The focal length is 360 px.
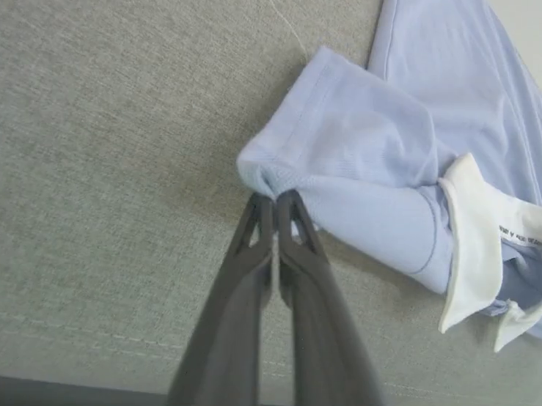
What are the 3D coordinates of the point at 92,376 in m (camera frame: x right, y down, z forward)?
(-0.066, 0.064, 0.134)

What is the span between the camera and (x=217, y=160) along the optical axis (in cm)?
16.6

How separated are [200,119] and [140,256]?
65mm

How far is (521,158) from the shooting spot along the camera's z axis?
14.02 inches

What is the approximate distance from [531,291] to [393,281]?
0.153m

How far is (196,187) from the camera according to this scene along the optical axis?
0.524ft

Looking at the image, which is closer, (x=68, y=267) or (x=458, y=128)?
(x=68, y=267)

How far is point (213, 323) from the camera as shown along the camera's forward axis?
65mm

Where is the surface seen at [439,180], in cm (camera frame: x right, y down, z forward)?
(10.3, -1.4, 22.0)

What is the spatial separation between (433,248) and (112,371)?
0.167m

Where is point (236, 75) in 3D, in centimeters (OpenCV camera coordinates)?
(-1.7, -6.3, 17.2)

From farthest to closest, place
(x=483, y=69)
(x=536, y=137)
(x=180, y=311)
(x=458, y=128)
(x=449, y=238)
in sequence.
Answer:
(x=536, y=137), (x=483, y=69), (x=458, y=128), (x=449, y=238), (x=180, y=311)

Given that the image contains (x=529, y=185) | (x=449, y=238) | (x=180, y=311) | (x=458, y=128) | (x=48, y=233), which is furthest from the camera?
(x=529, y=185)

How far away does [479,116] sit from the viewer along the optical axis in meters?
0.295

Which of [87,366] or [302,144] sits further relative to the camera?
[302,144]

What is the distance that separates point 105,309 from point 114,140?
0.215 ft

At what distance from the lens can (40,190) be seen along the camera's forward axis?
0.408 feet

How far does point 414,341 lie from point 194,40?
0.780 feet

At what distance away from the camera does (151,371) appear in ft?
0.483

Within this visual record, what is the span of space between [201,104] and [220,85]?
0.015 m

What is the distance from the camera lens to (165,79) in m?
0.150

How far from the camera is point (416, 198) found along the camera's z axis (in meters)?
0.194
